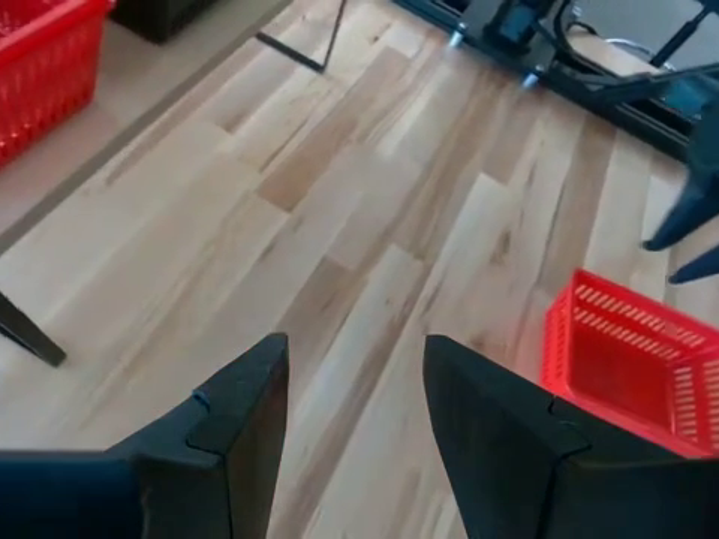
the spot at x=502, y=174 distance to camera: 0.539 meters.
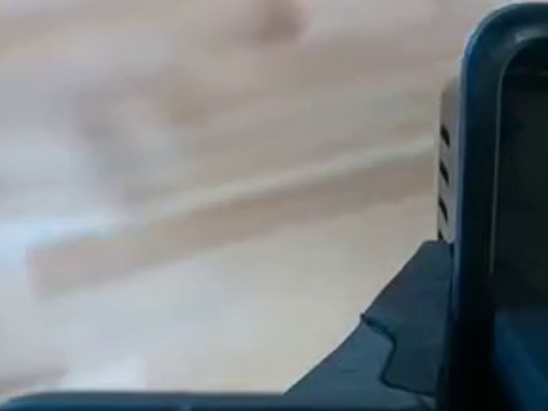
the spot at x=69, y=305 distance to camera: 0.216 meters.
